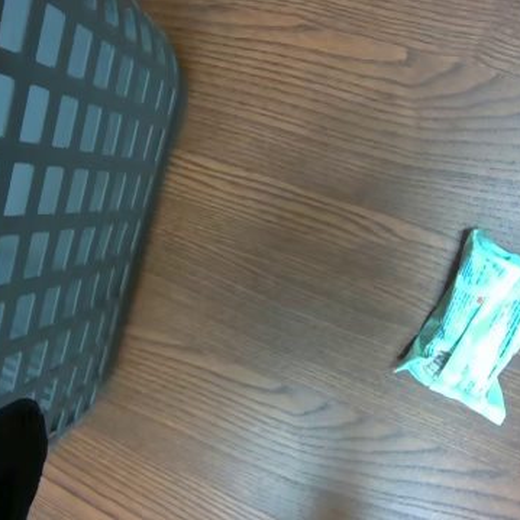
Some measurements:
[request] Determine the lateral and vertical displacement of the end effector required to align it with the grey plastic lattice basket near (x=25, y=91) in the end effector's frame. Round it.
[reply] Left: 11 centimeters and up: 5 centimeters.
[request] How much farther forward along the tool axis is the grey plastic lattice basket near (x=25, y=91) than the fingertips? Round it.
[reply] 15 centimeters.
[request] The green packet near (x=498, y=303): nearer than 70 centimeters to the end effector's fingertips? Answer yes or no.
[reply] Yes.
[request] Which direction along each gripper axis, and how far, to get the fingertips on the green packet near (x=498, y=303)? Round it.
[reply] Right: 16 centimeters, down: 11 centimeters and forward: 22 centimeters.
